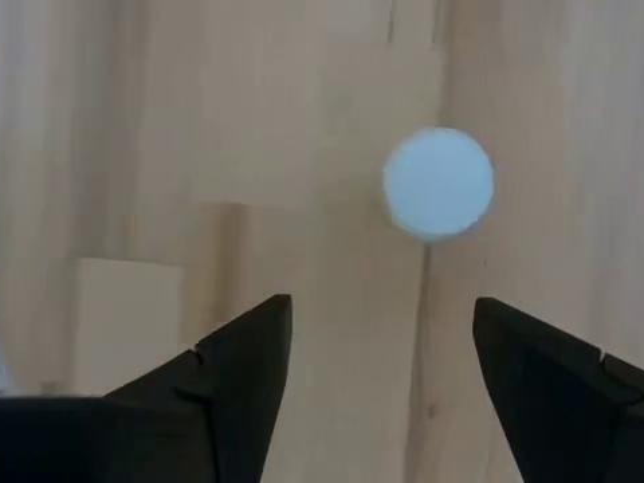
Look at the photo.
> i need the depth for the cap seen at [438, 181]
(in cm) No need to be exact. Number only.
11
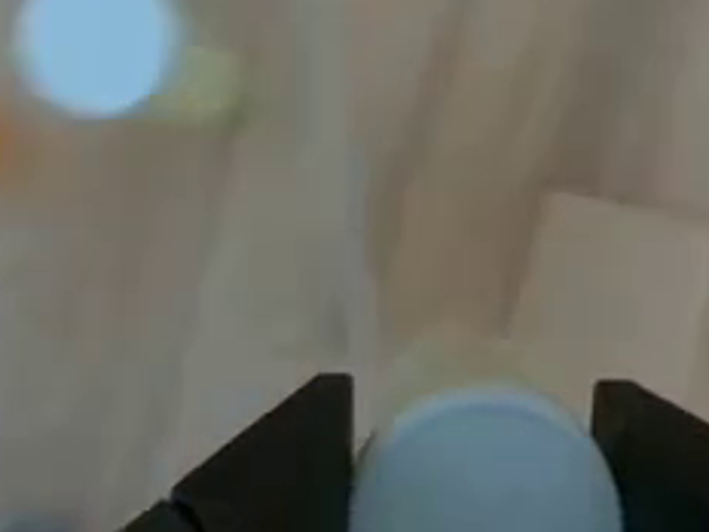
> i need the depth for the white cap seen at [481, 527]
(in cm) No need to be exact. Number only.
10
